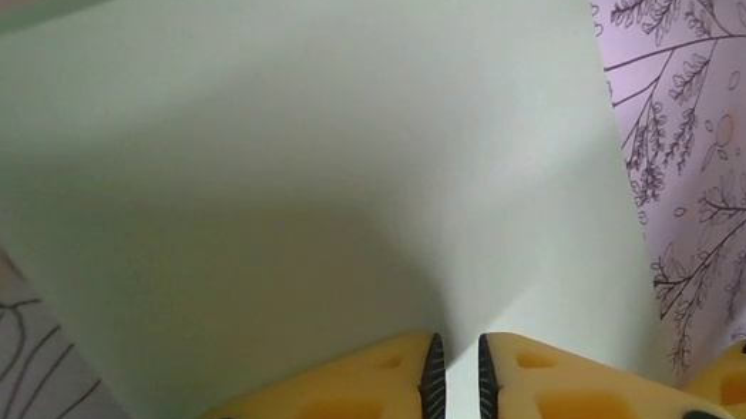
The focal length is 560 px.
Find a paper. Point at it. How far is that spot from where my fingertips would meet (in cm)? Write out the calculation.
Where the fingertips would meet: pixel (459, 356), depth ≈ 9.4 cm
Paper: pixel (268, 158), depth ≈ 7.1 cm
Forward = object depth - fingertip depth = 7.1 - 9.4 = -2.3 cm
Right of the fingertips ≈ -2.5 cm
Down from the fingertips ≈ -3.4 cm
Total distance = √(forward² + right² + down²) = √((-2.3)² + (-2.5)² + (-3.4)²) = 4.8 cm
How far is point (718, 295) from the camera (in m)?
0.17
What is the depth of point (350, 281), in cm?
8.2
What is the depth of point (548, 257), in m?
0.11
